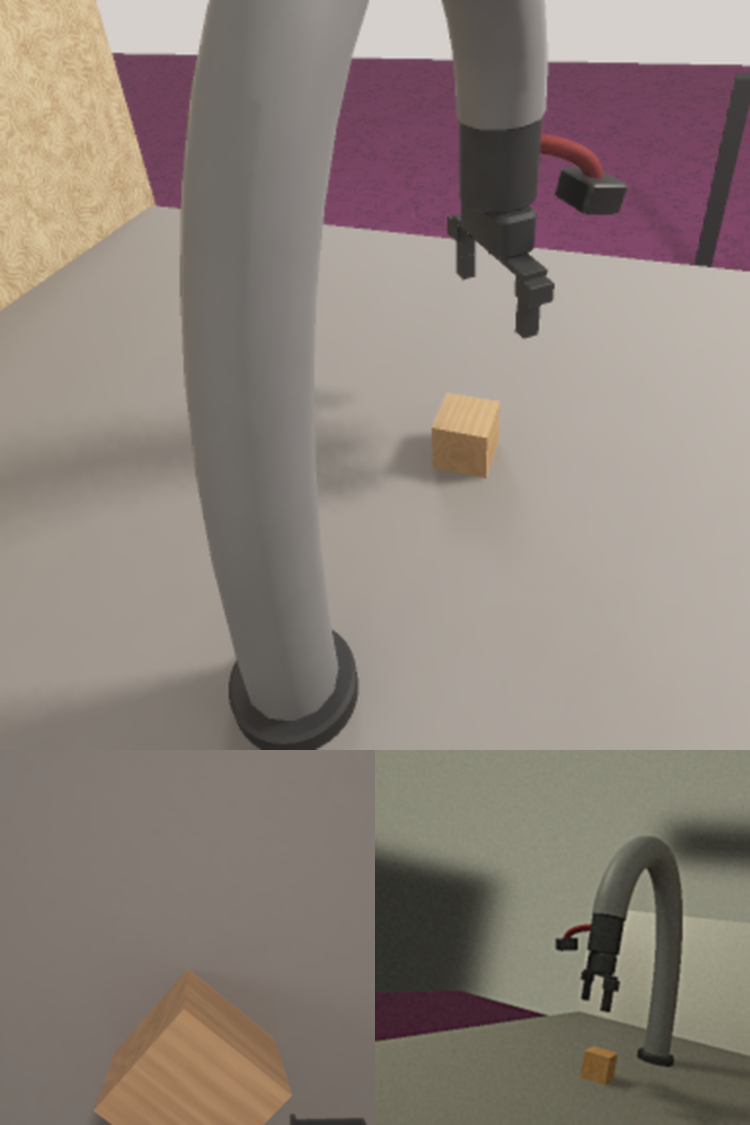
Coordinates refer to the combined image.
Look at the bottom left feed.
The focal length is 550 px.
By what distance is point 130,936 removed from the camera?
9.34 inches

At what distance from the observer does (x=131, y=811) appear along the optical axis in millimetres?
226

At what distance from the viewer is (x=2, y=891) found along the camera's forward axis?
23.4cm

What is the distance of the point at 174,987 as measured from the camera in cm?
23.5

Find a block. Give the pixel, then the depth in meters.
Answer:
(194, 1065), 0.195 meters

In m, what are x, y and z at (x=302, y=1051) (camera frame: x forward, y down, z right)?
(0.247, 0.052, 0.052)

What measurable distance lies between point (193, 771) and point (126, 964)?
8.6 centimetres

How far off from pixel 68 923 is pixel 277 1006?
9.8 cm

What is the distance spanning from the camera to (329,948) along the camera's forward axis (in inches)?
9.29

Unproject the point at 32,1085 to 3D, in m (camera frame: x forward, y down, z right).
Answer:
(0.254, 0.068, -0.071)

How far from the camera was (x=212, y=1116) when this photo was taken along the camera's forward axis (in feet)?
0.653

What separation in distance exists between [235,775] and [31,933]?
0.356ft

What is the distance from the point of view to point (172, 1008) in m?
0.207

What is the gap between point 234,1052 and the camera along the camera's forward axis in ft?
0.634

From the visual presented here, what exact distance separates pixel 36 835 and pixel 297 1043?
144mm
